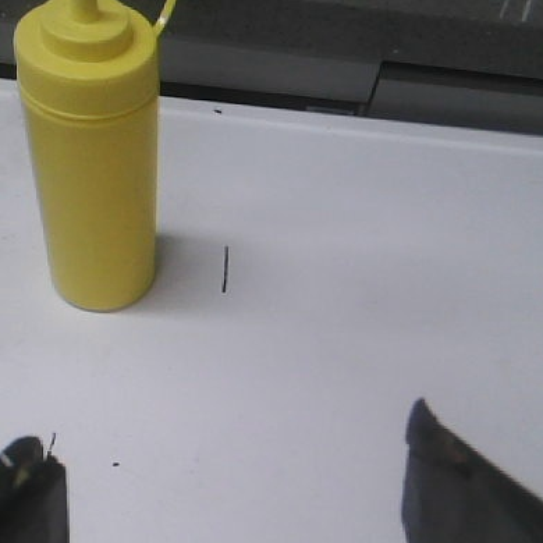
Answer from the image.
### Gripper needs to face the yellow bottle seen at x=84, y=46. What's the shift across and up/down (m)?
Left 0.058 m / up 0.067 m.

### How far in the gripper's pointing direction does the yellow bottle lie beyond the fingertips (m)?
Around 0.194 m.

